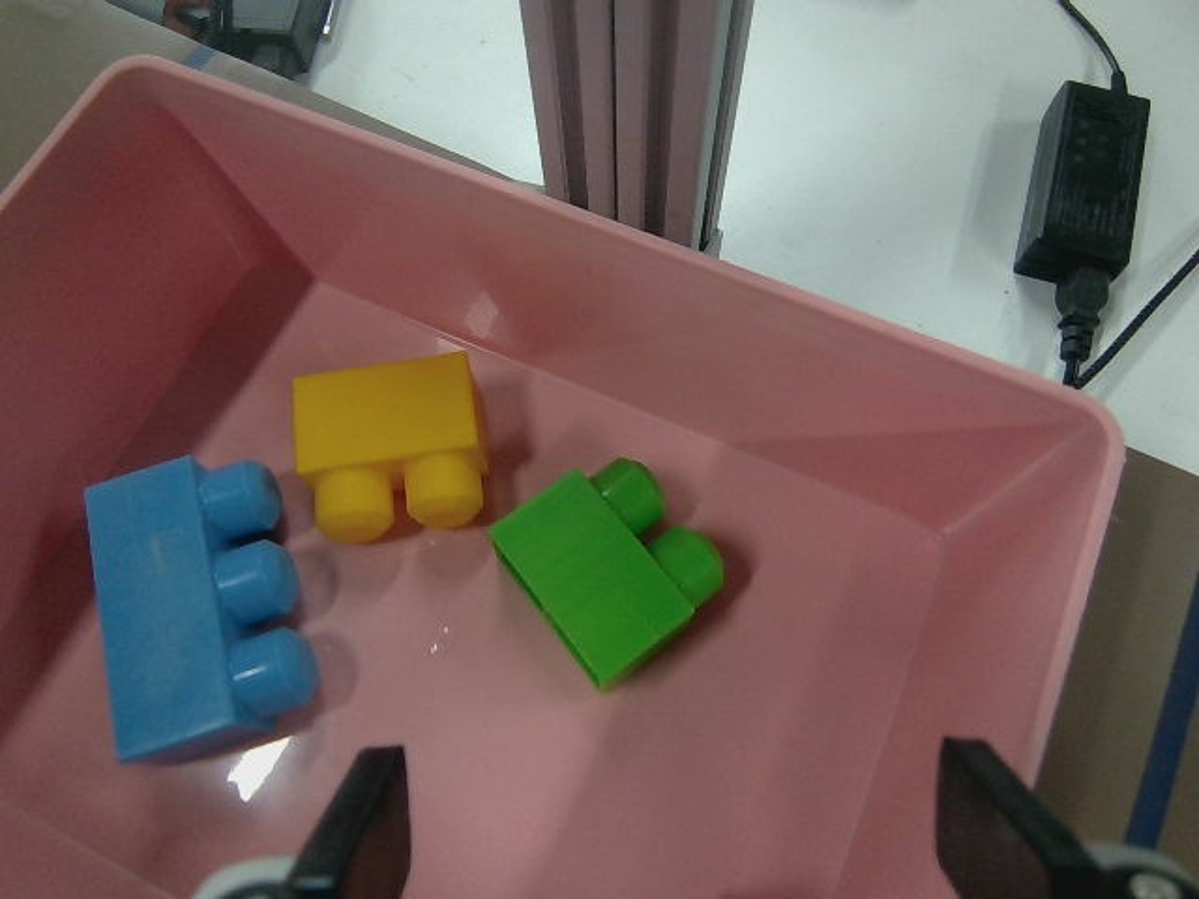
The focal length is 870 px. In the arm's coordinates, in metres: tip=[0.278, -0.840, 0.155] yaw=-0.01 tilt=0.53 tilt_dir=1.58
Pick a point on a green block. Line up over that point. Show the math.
Green block: at (613, 594)
Going straight down, the gripper lands at: (651, 796)
Gap right in the image ≈ -0.010 m
Gap up in the image ≈ 0.060 m
Image right, in the arm's axes = (cos(yaw), sin(yaw)) = (cos(-0.01), sin(-0.01)) = (1.000, -0.010)
Image up, in the arm's axes = (-sin(yaw), cos(yaw)) = (0.010, 1.000)
Move = gap right × image right + gap up × image up = -0.010 × (1.000, -0.010) + 0.060 × (0.010, 1.000) = (-0.009, 0.060) m
Target = tip + move = (0.278, -0.840) + (-0.009, 0.060) = (0.269, -0.780) m
Length of the move = √((-0.009)² + 0.060²) = 0.061 m
Lined up already (within 0.02 m)? 0.061 ≥ 0.02, so no
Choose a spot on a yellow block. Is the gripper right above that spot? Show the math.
Yellow block: at (381, 429)
Going straight down, the gripper lands at: (651, 796)
Gap right in the image ≈ -0.090 m
Gap up in the image ≈ 0.120 m
Image right, in the arm's axes = (cos(yaw), sin(yaw)) = (cos(-0.01), sin(-0.01)) = (1.000, -0.010)
Image up, in the arm's axes = (-sin(yaw), cos(yaw)) = (0.010, 1.000)
Move = gap right × image right + gap up × image up = -0.090 × (1.000, -0.010) + 0.120 × (0.010, 1.000) = (-0.089, 0.121) m
Target = tip + move = (0.278, -0.840) + (-0.089, 0.121) = (0.189, -0.719) m
Length of the move = √((-0.089)² + 0.121²) = 0.150 m
Lined up (within 0.02 m)? 0.150 ≥ 0.02, so no
